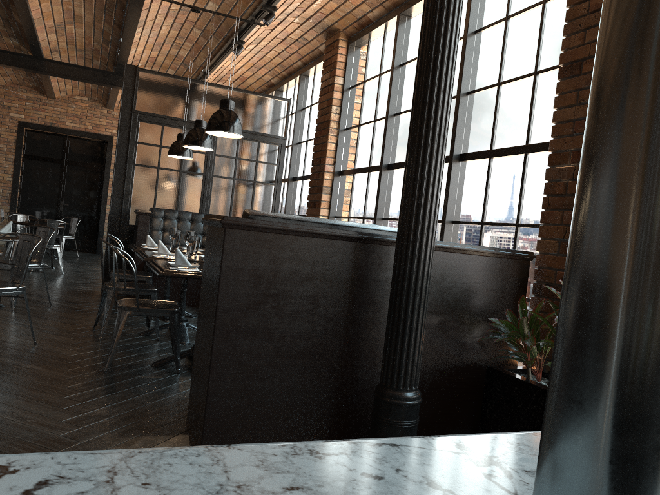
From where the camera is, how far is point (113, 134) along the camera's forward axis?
13696 millimetres

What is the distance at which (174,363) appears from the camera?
438 cm

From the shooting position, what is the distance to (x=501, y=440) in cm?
70

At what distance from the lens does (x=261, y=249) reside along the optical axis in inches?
113

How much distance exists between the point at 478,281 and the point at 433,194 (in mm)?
808

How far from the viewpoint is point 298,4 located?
21.2 feet

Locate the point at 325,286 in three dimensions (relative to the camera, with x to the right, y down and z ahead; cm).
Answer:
(-3, 21, 302)

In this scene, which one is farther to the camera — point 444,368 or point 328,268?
point 444,368

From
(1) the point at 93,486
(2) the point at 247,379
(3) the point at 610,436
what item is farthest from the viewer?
(2) the point at 247,379

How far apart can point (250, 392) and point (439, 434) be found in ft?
3.97

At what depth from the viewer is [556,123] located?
355 cm

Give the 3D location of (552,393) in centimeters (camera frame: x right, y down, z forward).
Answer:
(11, 7, 28)

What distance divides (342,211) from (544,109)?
3.25 metres

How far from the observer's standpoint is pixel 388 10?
605 cm

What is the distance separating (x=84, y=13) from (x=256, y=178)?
10.5ft

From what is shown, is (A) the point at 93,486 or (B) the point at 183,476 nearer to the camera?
(A) the point at 93,486

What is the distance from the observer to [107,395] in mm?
3462

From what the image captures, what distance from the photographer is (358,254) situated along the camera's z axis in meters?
3.09

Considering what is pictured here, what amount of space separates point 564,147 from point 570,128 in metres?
0.12

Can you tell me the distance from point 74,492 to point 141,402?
318 cm

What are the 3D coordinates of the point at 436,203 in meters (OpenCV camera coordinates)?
(0.54, -0.22, 2.89)

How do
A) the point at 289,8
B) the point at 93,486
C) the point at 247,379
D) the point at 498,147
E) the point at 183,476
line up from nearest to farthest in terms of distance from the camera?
the point at 93,486
the point at 183,476
the point at 247,379
the point at 498,147
the point at 289,8

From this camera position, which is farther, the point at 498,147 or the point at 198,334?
the point at 498,147
